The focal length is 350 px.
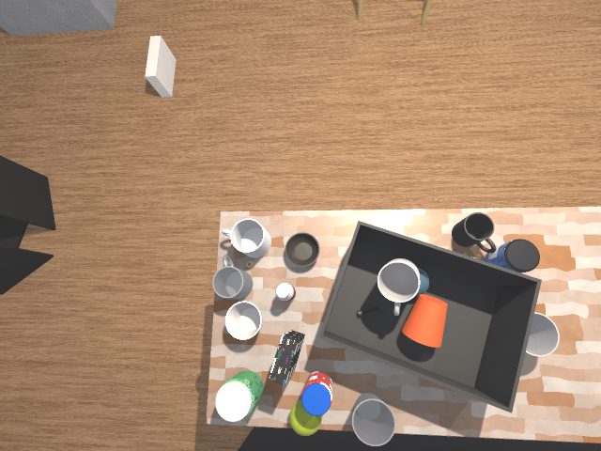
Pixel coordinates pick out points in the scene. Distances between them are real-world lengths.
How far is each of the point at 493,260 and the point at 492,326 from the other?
15.5 centimetres

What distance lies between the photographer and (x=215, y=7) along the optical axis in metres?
2.26

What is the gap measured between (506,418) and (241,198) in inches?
59.53

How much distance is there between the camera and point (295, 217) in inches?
37.26

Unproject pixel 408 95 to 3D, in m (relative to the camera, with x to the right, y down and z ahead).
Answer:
(0.619, -0.743, 1.977)

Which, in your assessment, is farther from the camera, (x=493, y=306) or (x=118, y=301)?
(x=118, y=301)

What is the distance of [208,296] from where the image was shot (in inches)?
71.72

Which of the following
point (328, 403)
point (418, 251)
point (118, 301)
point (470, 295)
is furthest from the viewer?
point (118, 301)

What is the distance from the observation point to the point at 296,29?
2155 mm

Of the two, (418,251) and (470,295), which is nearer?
(418,251)

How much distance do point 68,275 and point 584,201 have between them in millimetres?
2761

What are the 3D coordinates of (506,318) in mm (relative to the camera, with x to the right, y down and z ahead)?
(454, 206, 762)

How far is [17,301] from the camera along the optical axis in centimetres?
192.0

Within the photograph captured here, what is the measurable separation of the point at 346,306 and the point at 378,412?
0.25 metres

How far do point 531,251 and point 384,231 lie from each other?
1.090 feet

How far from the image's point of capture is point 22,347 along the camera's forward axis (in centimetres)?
185.7

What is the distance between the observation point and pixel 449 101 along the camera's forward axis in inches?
76.50

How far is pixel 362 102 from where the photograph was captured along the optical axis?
2.00 m

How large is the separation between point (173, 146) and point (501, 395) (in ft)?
6.43

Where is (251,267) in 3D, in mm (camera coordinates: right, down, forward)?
(-131, 111, 918)

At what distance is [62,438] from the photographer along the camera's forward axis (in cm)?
172.9

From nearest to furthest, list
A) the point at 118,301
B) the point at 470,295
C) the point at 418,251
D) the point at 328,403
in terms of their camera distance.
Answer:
1. the point at 328,403
2. the point at 418,251
3. the point at 470,295
4. the point at 118,301

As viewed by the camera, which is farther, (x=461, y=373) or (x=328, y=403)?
(x=461, y=373)
